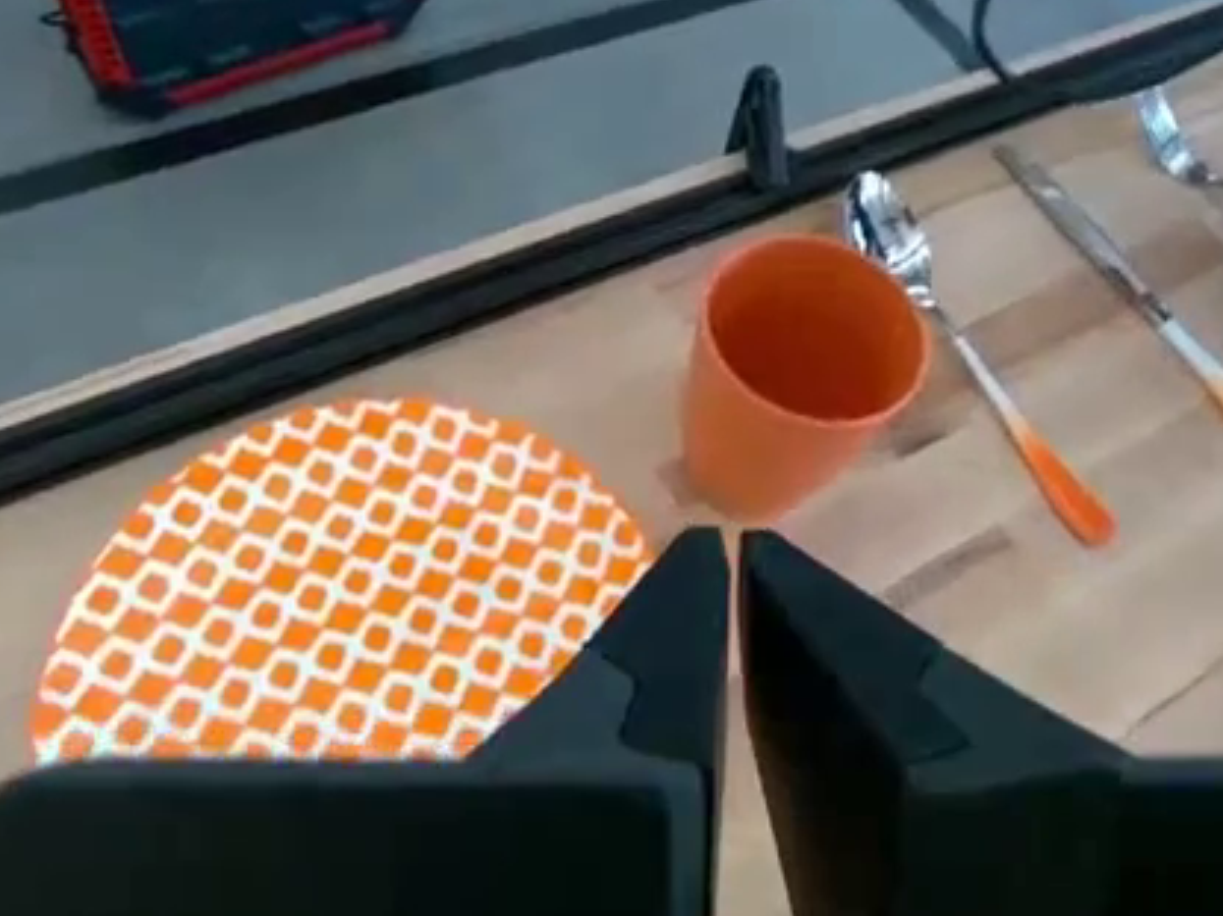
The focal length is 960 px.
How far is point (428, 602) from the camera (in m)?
0.350
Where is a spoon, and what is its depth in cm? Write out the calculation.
Pixel: (867, 216)
Opposite edges: (850, 186), (1112, 534)
Span in the image = sqrt((1112 - 850)^2 + (534 - 186)^2) = 436 px
Physical span ≈ 20.1 cm
Distance from the camera = focal length * physical span / span in the image = 960 * 20.1 / 436 = 44.3 cm
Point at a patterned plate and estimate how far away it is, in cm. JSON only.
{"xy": [363, 578], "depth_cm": 35.0}
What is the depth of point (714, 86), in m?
1.737
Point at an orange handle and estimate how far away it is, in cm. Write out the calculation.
Pixel: (1071, 496)
Opposite edges: (1013, 421), (1104, 541)
Span in the image = sqrt((1104 - 1013)^2 + (541 - 421)^2) = 151 px
Physical span ≈ 6.5 cm
Distance from the camera = focal length * physical span / span in the image = 960 * 6.5 / 151 = 41.3 cm
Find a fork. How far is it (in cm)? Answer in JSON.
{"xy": [1174, 157], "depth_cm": 54.6}
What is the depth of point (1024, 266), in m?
0.488
